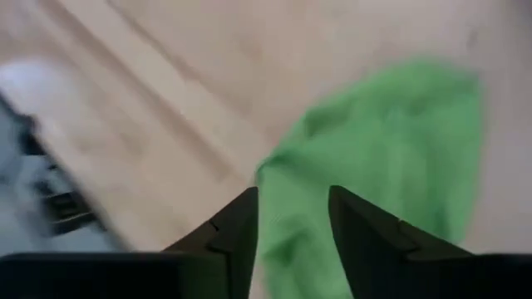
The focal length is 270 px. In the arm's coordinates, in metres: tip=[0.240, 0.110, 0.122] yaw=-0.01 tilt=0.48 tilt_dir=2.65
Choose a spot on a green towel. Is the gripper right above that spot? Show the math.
Green towel: at (385, 142)
Going straight down, the gripper lands at: (340, 157)
Gap right in the picture ≈ 0.030 m
Gap up in the picture ≈ 0.013 m
Picture right, in the arm's axes = (cos(yaw), sin(yaw)) = (cos(-0.01), sin(-0.01)) = (1.000, -0.010)
Picture up, in the arm's axes = (-sin(yaw), cos(yaw)) = (0.010, 1.000)
Move = gap right × picture right + gap up × picture up = 0.030 × (1.000, -0.010) + 0.013 × (0.010, 1.000) = (0.030, 0.013) m
Target = tip + move = (0.240, 0.110) + (0.030, 0.013) = (0.270, 0.123) m
Distance to move = √(0.030² + 0.013²) = 0.033 m
Lined up (within 0.02 m)? 0.033 ≥ 0.02, so no
